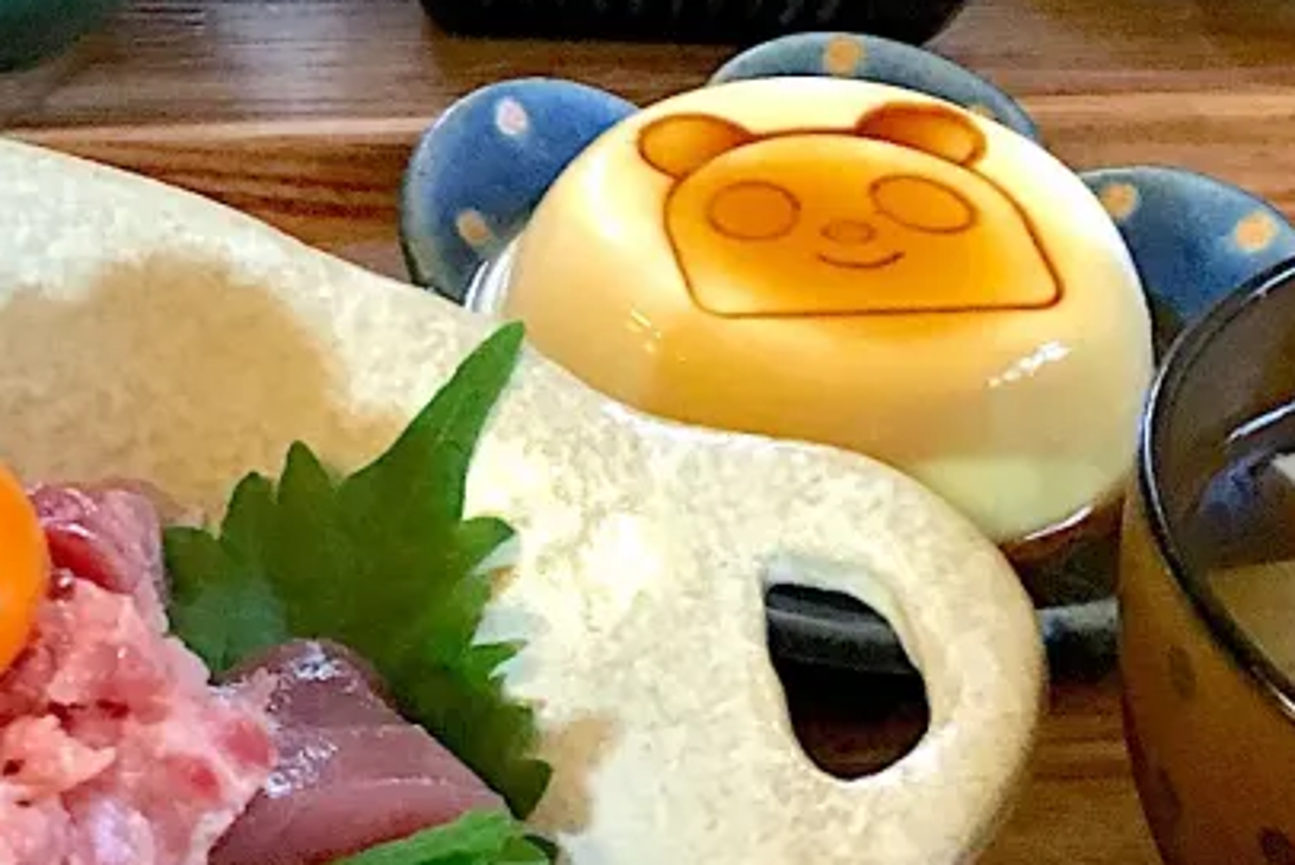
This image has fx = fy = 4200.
Input: From where this photo was taken, how far away is the bear-shaped ceramic dish at (846, 285)? (in centimetres) Roughly is fine. Number only.
Output: 46
Input: Estimate how far the spot at (492, 659) lies from the bear-shaped ceramic dish at (846, 285) in the physical scene. (in centimetres) Roughly is fine. Number only.
Output: 7
Input: For this image, determine the depth of the spot at (492, 659). (in centimetres) Roughly is fine. Number only.
Output: 42
